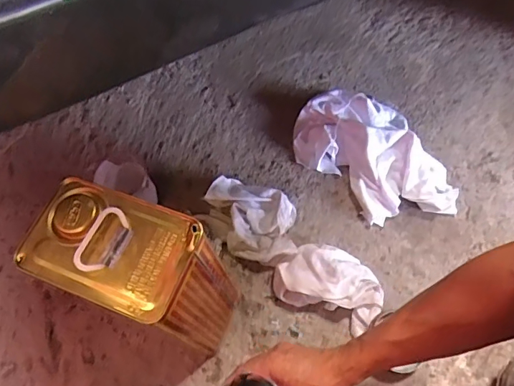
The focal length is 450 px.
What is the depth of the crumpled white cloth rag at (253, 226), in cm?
68.7
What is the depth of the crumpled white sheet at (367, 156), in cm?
72.2
